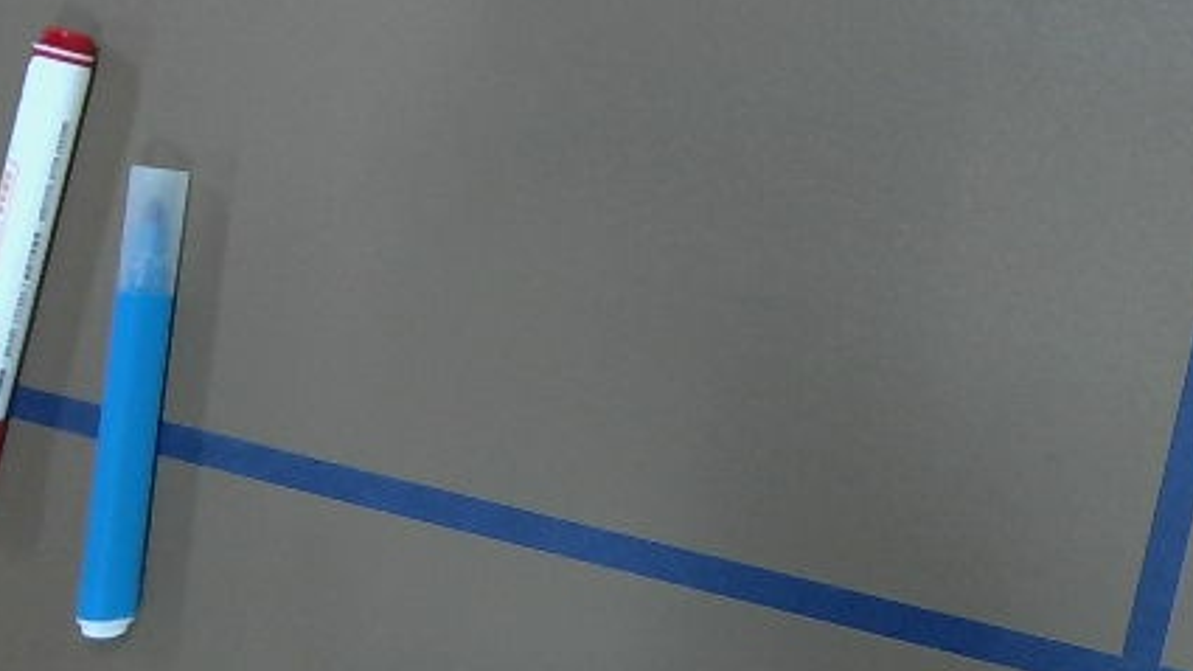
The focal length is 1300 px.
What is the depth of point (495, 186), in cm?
36.2
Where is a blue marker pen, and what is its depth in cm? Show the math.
Pixel: (158, 192)
Opposite edges: (104, 637), (160, 169)
Size in pixels = √((160 − 104)² + (637 − 169)²) = 471 px
True size ≈ 13.2 cm
Depth = focal length × true size / size in pixels = 1300 × 13.2 / 471 = 36.4 cm
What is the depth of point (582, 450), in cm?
35.9
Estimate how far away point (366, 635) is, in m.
0.365
